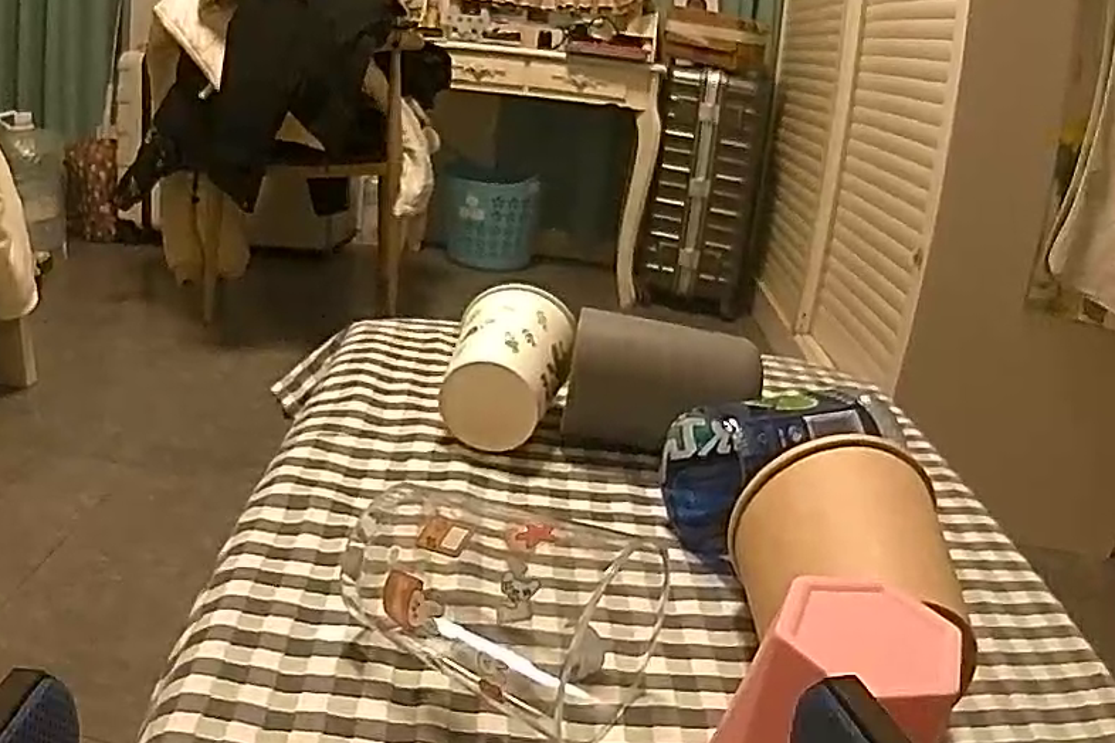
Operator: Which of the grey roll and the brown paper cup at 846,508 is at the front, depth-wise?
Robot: brown paper cup
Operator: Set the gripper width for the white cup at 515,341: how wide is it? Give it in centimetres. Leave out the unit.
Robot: 5.6
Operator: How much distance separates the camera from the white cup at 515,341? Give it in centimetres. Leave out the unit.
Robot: 44.7
